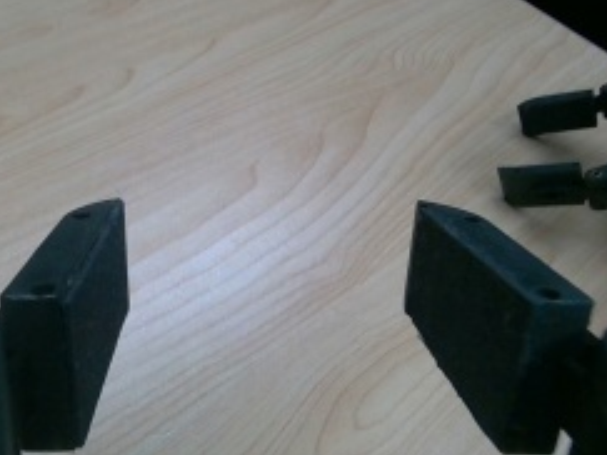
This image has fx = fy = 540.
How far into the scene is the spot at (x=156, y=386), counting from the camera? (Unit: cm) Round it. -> Around 21 centimetres.
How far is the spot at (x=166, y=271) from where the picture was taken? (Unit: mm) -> Around 238 millimetres.
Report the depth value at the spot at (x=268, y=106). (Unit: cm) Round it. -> Around 32 centimetres.
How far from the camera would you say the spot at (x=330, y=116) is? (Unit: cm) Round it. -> Around 33 centimetres.
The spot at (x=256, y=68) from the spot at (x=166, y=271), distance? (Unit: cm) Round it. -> Around 16 centimetres.
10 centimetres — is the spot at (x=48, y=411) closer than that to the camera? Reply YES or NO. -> YES.
